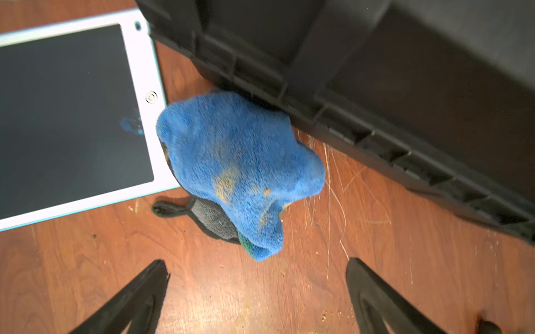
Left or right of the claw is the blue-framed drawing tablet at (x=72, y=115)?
I'm going with left.
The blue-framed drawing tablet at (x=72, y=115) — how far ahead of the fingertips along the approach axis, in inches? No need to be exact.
5 inches from the fingertips.
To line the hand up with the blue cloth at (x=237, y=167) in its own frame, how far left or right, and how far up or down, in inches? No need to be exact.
The gripper should go 1 inch to the left and 1 inch up.
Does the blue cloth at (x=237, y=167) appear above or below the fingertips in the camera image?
The blue cloth at (x=237, y=167) appears above the fingertips in the camera image.
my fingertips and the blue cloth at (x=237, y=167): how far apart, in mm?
I'd put it at 67 millimetres.
